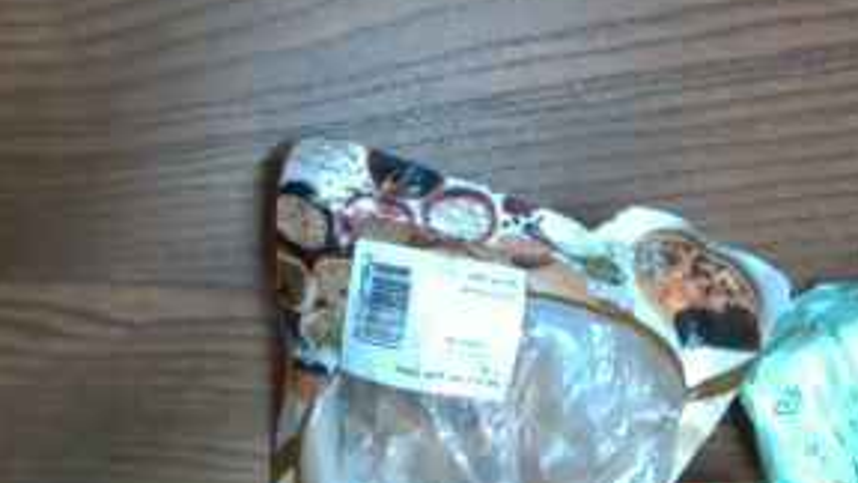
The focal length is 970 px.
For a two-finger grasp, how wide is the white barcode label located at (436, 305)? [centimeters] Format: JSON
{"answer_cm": 4.8}
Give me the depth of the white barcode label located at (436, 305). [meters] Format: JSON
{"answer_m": 0.270}
